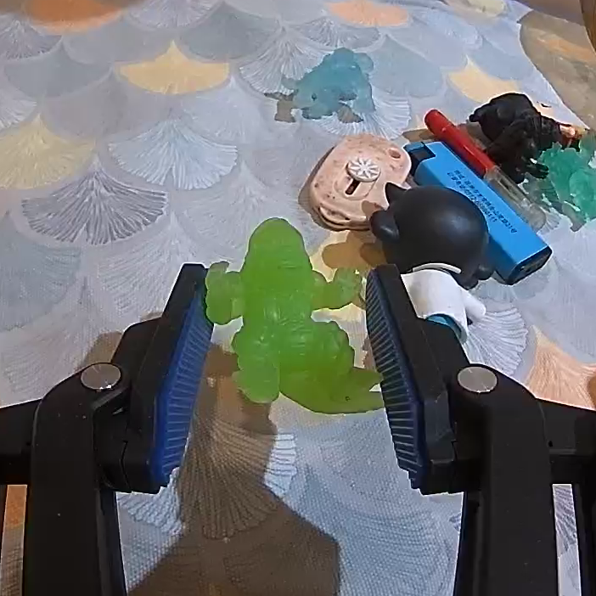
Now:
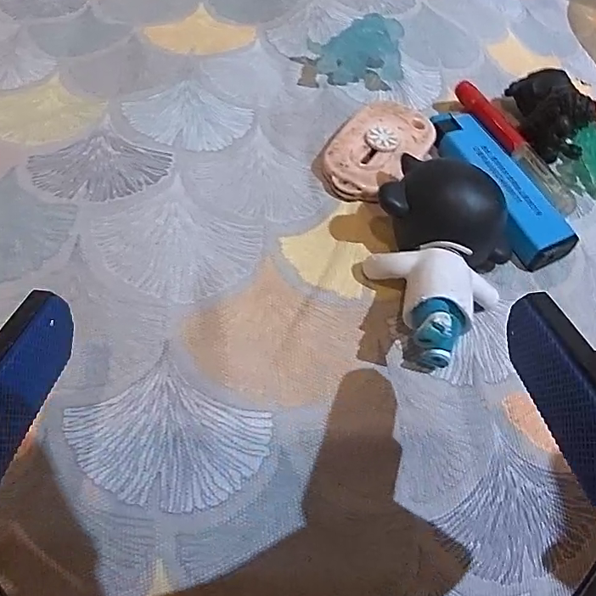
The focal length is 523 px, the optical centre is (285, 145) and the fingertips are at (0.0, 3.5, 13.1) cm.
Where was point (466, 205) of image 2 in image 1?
[452, 227]
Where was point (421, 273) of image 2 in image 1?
[418, 293]
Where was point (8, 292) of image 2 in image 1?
[19, 338]
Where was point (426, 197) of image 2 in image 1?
[414, 222]
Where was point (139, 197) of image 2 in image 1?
[140, 237]
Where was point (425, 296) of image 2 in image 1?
[425, 314]
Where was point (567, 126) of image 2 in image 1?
[534, 148]
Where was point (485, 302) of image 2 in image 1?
[474, 316]
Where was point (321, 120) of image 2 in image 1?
[302, 154]
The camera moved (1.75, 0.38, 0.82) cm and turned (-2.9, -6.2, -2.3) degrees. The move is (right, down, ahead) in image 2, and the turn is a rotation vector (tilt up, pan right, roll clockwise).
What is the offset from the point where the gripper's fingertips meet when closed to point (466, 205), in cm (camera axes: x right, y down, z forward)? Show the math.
Same point in image 1: (452, 227)
Lens distortion: small
Without the rotation = (452, 227) rotated by (2.9, 6.2, 2.3) degrees = (512, 211)
Disparity in x = 512 - 466 = 46 px
Pixels from centre = 512 - 285 = 227 px
Depth = (focal length * move right - pixels from centre * move ahead) / disparity = (523 * 1.75 - 227 * 0.82) / 46 = (915.25 - 186.14) / 46 = 729.11 / 46 = 15.9 cm
Right of the camera: about 5.7 cm
Down from the camera: about 1.9 cm
Offset = (right, down, depth) - fingertips = (5.7, 1.9, 15.9) - (0.0, 3.5, 13.1) = (5.7, -1.6, 2.8) cm
Between the fingers? no
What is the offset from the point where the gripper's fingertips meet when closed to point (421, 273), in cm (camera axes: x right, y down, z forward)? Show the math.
Same point in image 1: (418, 293)
Lens distortion: small
Without the rotation = (418, 293) rotated by (2.9, 6.2, 2.3) degrees = (472, 276)
Disparity in x = 472 - 421 = 51 px
Pixels from centre = 472 - 285 = 187 px
Depth = (focal length * move right - pixels from centre * move ahead) / disparity = (523 * 1.75 - 187 * 0.82) / 51 = (915.25 - 153.34) / 51 = 761.91 / 51 = 14.9 cm
Right of the camera: about 4.1 cm
Down from the camera: about 3.8 cm
Offset = (right, down, depth) - fingertips = (4.1, 3.8, 14.9) - (0.0, 3.5, 13.1) = (4.1, 0.3, 1.8) cm
Between the fingers? no
